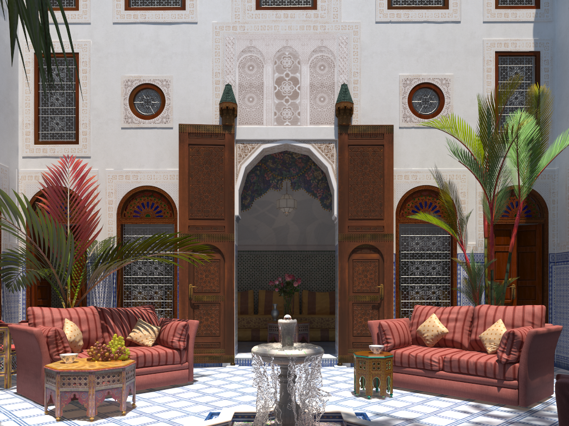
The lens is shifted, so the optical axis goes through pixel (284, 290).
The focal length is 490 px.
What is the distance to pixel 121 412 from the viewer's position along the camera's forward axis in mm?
3251

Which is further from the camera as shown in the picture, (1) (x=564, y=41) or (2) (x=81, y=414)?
(1) (x=564, y=41)

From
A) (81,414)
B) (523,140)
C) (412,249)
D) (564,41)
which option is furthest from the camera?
(412,249)

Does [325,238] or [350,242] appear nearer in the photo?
[350,242]

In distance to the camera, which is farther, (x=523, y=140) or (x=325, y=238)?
(x=325, y=238)

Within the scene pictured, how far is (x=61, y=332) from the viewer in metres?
3.41

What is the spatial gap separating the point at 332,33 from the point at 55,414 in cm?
450

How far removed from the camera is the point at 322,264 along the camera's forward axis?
24.4ft

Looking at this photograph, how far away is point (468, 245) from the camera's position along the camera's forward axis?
16.8ft

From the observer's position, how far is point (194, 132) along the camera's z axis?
16.5 feet

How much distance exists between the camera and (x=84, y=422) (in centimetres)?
298

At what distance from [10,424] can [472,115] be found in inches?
197

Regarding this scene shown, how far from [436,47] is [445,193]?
1879 mm

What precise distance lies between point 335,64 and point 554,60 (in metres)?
2.30

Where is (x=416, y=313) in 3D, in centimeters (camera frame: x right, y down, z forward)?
(118, 21, 433)

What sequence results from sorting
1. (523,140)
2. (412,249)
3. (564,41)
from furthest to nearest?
1. (412,249)
2. (564,41)
3. (523,140)

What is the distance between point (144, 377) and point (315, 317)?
3290 mm

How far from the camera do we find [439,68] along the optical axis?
512 centimetres

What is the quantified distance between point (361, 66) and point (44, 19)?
459cm

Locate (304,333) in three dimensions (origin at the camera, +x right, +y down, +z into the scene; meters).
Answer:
(0.25, 0.53, 5.99)

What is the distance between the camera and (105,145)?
16.9 ft

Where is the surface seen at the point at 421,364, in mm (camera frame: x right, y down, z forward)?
(1070, 586, 3801)

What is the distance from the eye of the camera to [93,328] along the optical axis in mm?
3974
